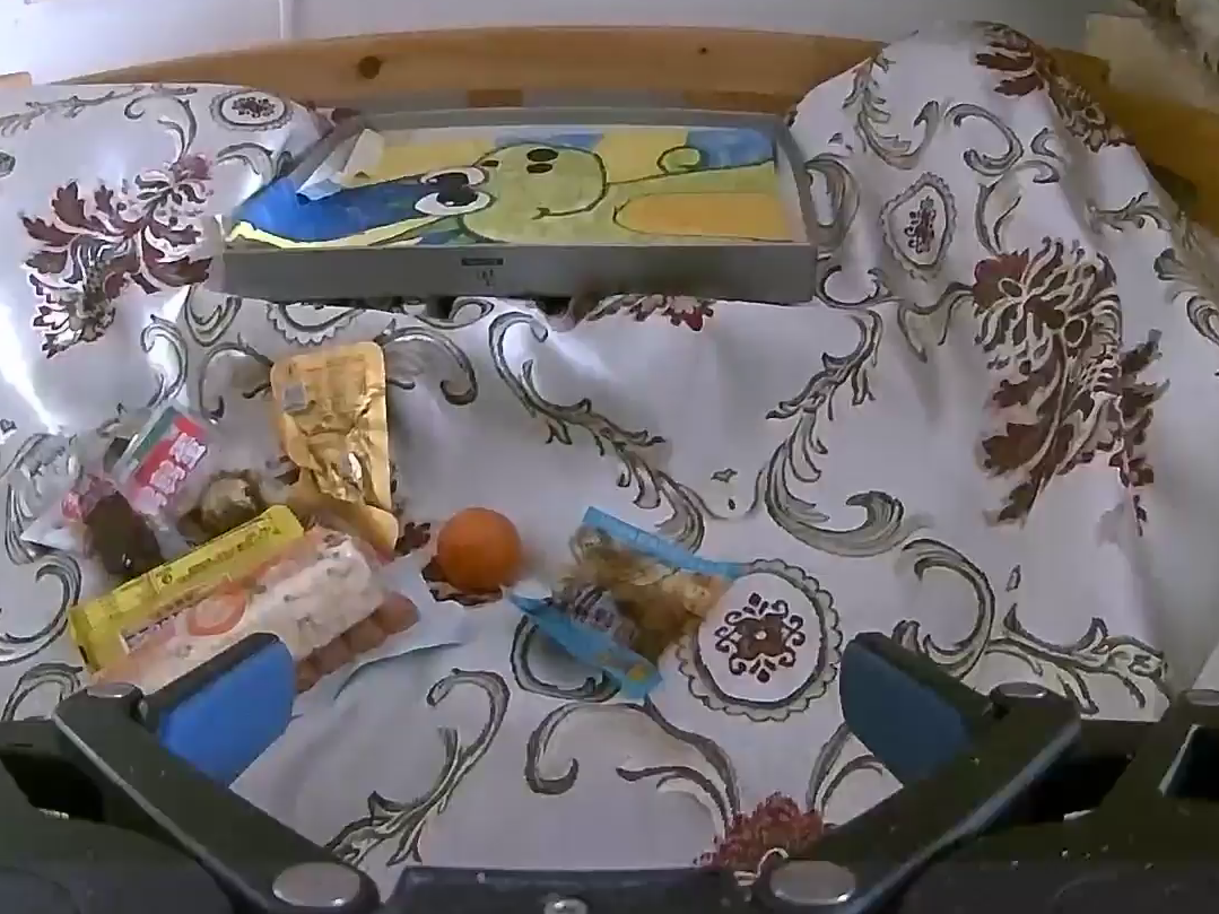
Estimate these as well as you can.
What is the distance between the camera and the white-and-orange packet @ <286, 601>?
Answer: about 27.4cm
What's the orange ball's width?
Answer: about 3.7cm
Which sits further from the lens, the red-and-white sachet or the wooden rail?
Answer: the wooden rail
At what distance from the camera does the orange ball appear?
Answer: about 34.2cm
what is distance of the blue-edged packet @ <624, 598> to the camera
Answer: about 31.2cm
i need the depth for the gold pouch
Answer: about 38.7cm
I'd like the distance from the camera to the grey tray.
Answer: about 45.0cm
